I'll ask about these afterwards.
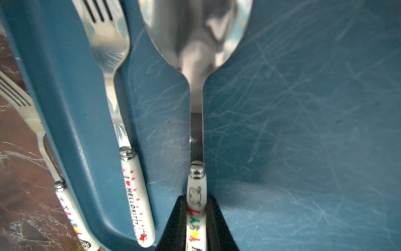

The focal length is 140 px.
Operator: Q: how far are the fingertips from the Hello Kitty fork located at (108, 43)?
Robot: 0.099 m.
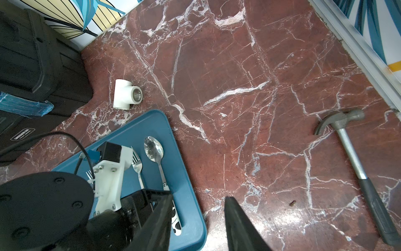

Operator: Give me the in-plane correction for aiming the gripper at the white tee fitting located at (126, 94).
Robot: Left: 0.157 m / up: 0.004 m.
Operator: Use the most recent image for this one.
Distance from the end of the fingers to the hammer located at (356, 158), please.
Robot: 0.255 m.
